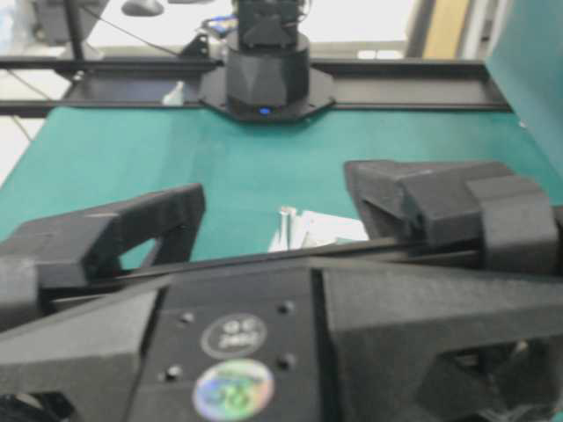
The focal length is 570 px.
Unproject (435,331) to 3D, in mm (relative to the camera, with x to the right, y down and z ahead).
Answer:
(25, 18, 92)

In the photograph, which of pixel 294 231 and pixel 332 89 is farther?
pixel 332 89

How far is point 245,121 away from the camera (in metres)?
0.742

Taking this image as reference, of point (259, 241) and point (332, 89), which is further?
point (332, 89)

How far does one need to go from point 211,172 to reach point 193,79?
245 millimetres

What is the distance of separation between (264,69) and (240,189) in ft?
0.563

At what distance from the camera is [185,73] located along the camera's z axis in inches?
34.10

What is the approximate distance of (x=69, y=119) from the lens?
30.11 inches

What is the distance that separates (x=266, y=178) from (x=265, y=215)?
2.71 inches

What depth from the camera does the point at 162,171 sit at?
0.667m

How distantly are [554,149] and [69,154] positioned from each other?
1.798 ft

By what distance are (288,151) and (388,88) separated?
0.220m

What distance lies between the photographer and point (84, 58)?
35.19 inches

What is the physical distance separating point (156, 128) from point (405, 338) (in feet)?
2.258

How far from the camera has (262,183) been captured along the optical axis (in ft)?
2.127

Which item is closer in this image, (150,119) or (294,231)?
(294,231)

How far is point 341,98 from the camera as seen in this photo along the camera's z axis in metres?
0.802

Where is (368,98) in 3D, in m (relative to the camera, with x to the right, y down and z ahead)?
(0.127, -0.170, 0.803)

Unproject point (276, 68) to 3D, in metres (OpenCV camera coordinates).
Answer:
(-0.002, -0.188, 0.711)

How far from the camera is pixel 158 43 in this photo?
96.4cm

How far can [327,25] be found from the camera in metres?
1.036
